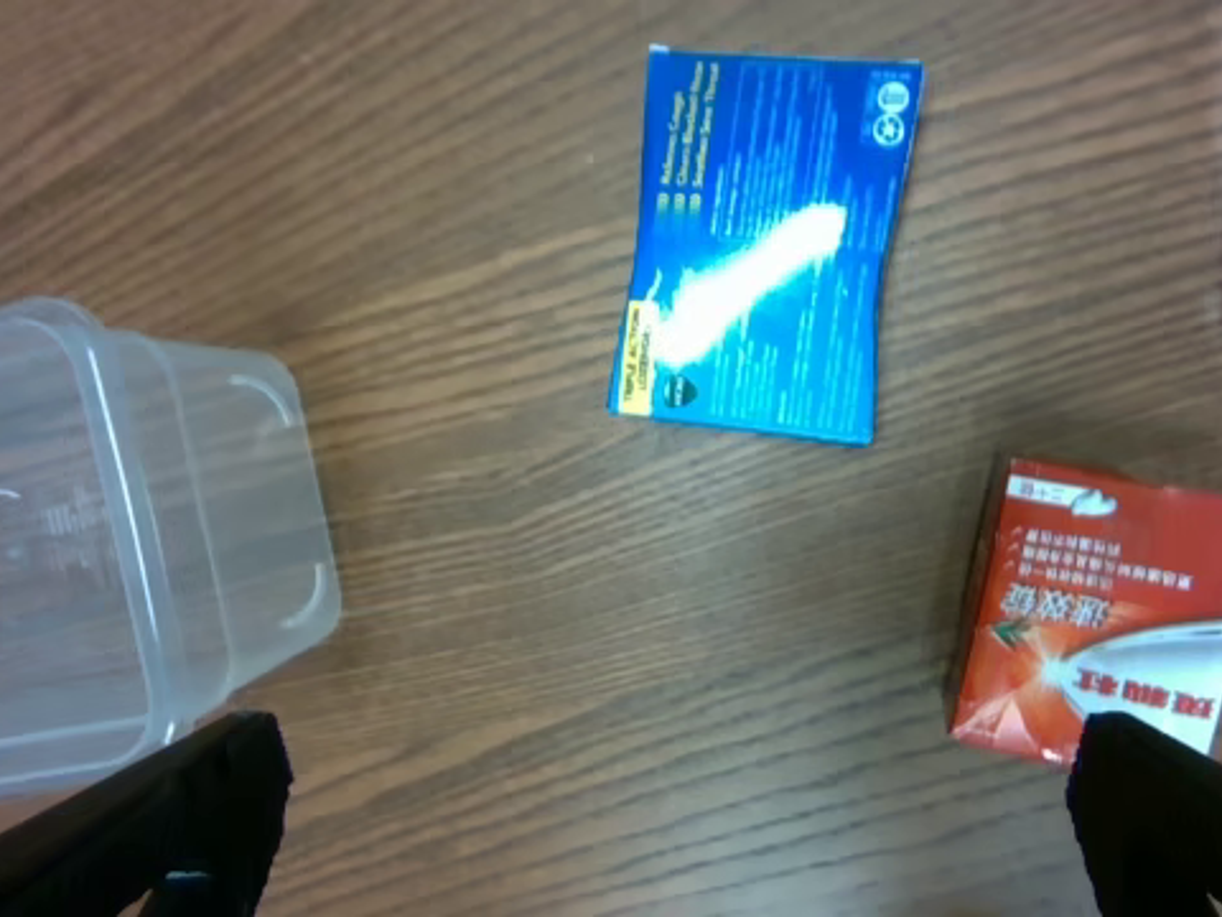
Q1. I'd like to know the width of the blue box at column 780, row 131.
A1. 7.3 cm

